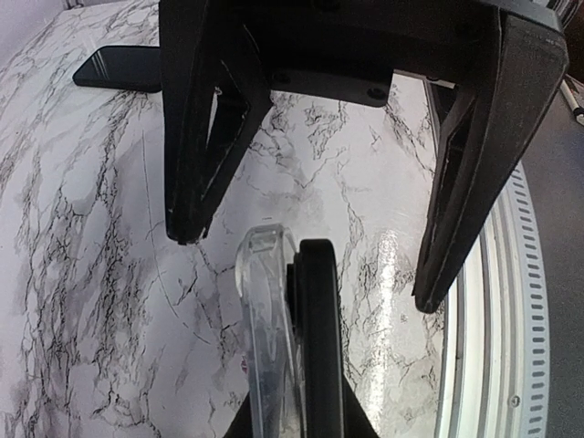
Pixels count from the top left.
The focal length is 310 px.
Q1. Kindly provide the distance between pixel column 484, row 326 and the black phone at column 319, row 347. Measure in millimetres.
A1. roughly 230 millimetres

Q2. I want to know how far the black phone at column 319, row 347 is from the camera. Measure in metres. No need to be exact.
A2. Close to 0.06 metres.

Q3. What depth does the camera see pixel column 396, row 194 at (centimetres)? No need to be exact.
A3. It's about 26 centimetres away.

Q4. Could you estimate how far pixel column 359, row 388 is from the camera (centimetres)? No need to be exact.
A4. I'd estimate 19 centimetres.

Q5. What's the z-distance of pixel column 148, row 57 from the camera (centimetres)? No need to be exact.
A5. 31 centimetres from the camera.

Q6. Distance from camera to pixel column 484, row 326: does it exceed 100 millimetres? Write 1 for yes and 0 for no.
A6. 1

